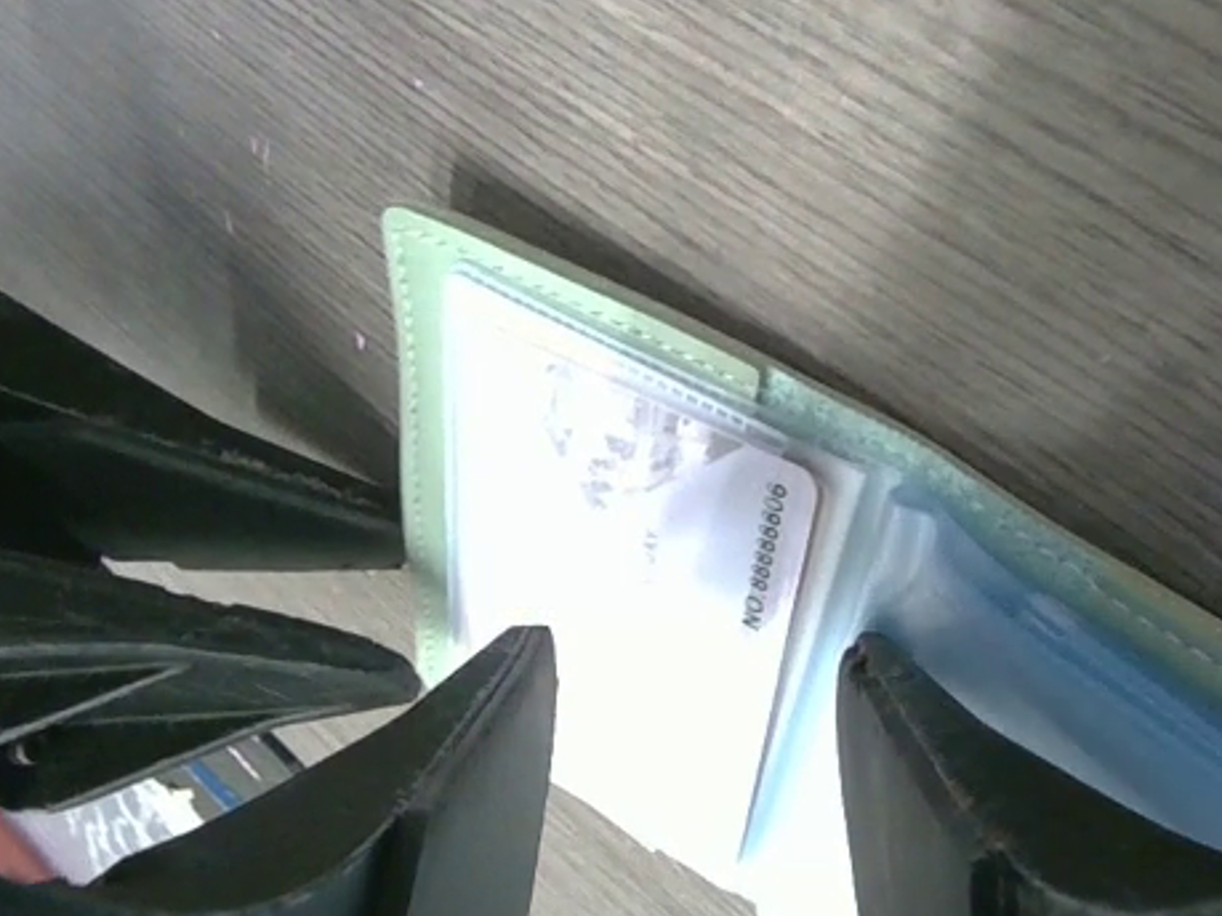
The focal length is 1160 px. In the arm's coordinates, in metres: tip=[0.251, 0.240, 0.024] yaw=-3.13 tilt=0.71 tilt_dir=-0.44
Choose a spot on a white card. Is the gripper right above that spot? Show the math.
White card: at (637, 507)
Going straight down, the gripper lands at: (729, 621)
Error right in the picture ≈ -0.015 m
Error up in the picture ≈ 0.013 m
Picture right, in the arm's axes = (cos(yaw), sin(yaw)) = (cos(-3.13), sin(-3.13)) = (-1.000, -0.012)
Picture up, in the arm's axes = (-sin(yaw), cos(yaw)) = (0.012, -1.000)
Move = error right × picture right + error up × picture up = -0.015 × (-1.000, -0.012) + 0.013 × (0.012, -1.000) = (0.015, -0.013) m
New position = tip + move = (0.251, 0.240) + (0.015, -0.013) = (0.266, 0.227) m
Distance to move = √(0.015² + (-0.013)²) = 0.01985 m
Lined up (within 0.02 m)? 0.01985 < 0.02, so yes
